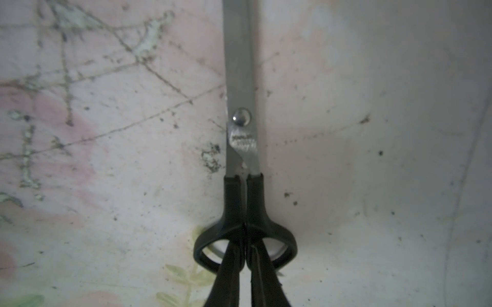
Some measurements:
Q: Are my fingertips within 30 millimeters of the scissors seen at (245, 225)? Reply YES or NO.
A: YES.
